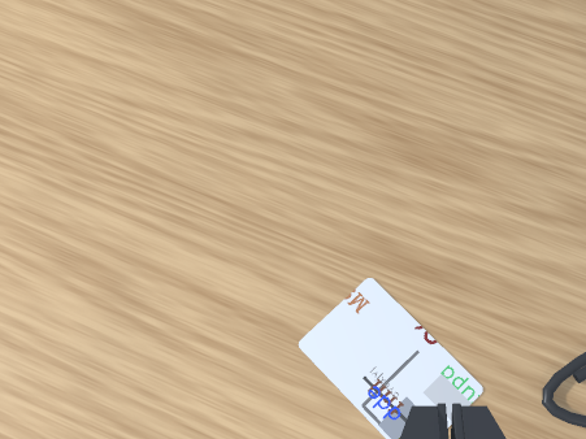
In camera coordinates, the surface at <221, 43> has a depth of 0.480 meters.
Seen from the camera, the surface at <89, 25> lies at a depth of 0.495 meters.
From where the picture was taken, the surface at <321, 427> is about 0.390 meters away.
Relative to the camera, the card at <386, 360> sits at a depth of 0.397 meters.
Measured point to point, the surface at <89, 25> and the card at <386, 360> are 0.275 meters apart.
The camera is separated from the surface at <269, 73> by 0.469 meters.
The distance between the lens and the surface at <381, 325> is 0.404 meters.
